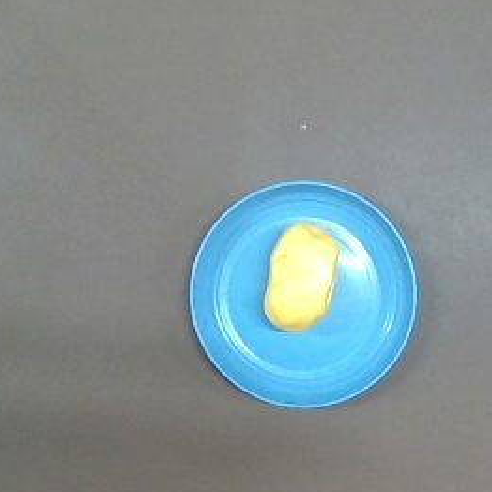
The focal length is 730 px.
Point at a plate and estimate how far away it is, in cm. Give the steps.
Location: (323, 363)
Endpoints: (190, 294), (415, 294)
Apparent size = 415 − 190 = 225 px
Physical size ≈ 19.9 cm
Depth = focal length × physical size / apparent size = 730 × 19.9 / 225 = 64.6 cm
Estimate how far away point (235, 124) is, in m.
0.648
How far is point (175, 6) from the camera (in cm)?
63.9
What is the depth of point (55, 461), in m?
0.665
